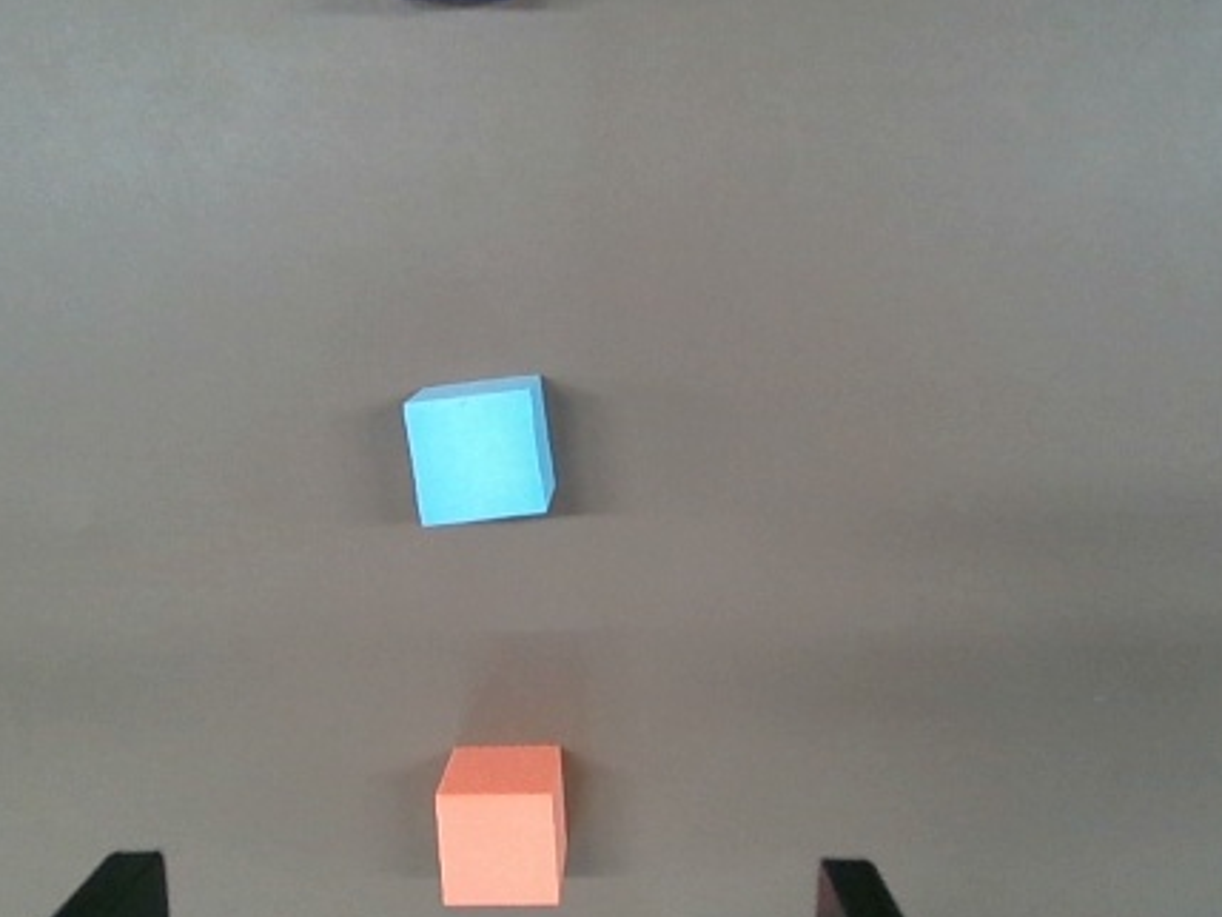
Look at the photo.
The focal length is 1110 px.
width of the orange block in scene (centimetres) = 7
